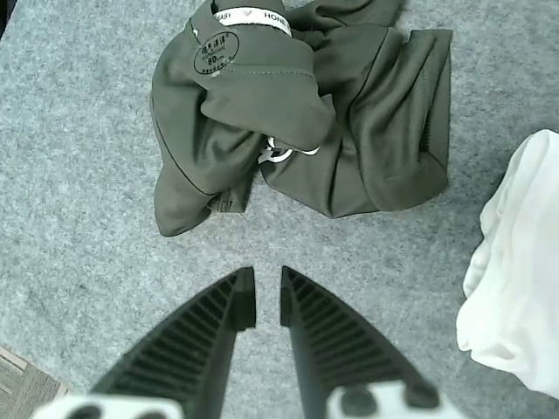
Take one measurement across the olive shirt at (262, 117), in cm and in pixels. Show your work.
Physical size ≈ 15.7 cm
Opposite edges: (153, 117), (449, 117)
Size in pixels = 449 - 153 = 296 px
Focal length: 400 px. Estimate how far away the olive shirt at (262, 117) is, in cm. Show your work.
Depth = focal length * physical size / size in pixels = 400 * 15.7 / 296 = 21.2 cm
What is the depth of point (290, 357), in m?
0.237
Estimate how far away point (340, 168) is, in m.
0.218
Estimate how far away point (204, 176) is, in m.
0.199
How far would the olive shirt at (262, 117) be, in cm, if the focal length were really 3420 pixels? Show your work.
Depth = focal length * physical size / size in pixels = 3420 * 15.7 / 296 = 181.4 cm
